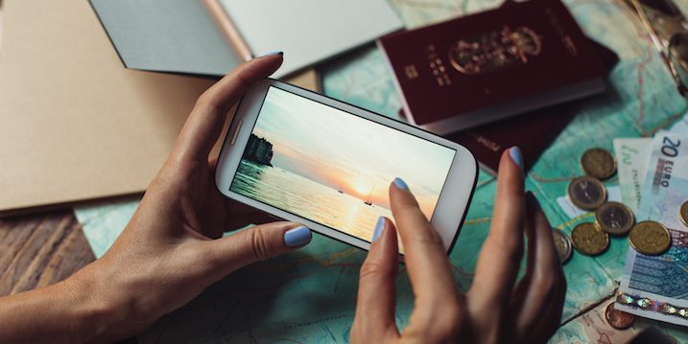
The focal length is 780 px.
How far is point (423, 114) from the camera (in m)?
0.440
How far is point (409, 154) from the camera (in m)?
0.384
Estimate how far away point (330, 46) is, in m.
0.468
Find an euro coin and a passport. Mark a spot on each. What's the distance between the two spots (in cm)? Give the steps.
Euro coin: pixel (650, 238), depth: about 41.6 cm
Passport: pixel (523, 127), depth: about 44.5 cm
Gap in the image plane: about 8.5 cm
Depth gap = 44.5 - 41.6 = 2.9 cm
Total distance = sqrt(gap in the image plane^2 + depth gap^2) = sqrt(8.5^2 + 2.9^2) = 9.0 cm
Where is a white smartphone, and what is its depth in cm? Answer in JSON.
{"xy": [338, 165], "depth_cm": 38.6}
